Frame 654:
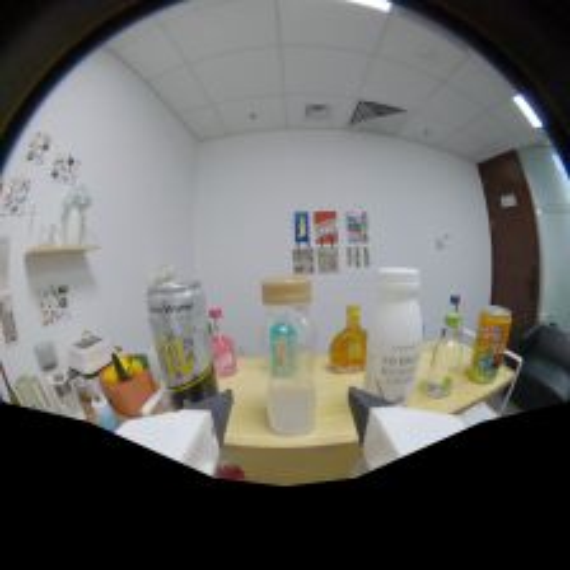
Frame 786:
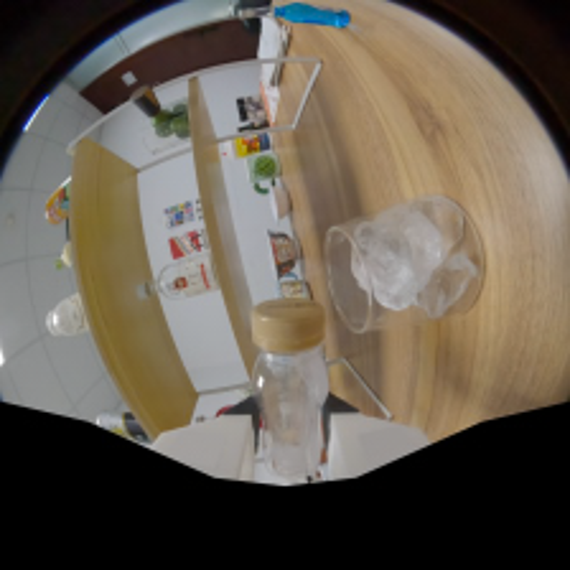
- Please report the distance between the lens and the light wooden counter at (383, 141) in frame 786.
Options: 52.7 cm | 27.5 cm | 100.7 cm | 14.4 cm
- 14.4 cm
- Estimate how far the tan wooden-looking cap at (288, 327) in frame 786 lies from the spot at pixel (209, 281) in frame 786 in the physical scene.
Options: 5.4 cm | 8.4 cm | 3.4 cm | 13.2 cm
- 13.2 cm
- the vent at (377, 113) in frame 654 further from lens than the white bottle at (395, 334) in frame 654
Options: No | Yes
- Yes
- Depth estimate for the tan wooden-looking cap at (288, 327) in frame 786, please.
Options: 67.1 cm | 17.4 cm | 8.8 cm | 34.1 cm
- 8.8 cm
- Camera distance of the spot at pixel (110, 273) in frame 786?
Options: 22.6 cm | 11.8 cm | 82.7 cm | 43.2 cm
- 22.6 cm
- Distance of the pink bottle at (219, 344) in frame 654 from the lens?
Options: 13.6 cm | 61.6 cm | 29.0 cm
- 29.0 cm
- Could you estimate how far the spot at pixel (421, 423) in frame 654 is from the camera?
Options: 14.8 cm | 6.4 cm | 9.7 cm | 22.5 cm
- 6.4 cm
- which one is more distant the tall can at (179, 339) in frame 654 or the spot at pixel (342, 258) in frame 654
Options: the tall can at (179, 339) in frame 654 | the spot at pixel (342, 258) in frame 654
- the spot at pixel (342, 258) in frame 654
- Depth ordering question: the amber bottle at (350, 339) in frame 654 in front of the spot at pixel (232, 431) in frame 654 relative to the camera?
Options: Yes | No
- No
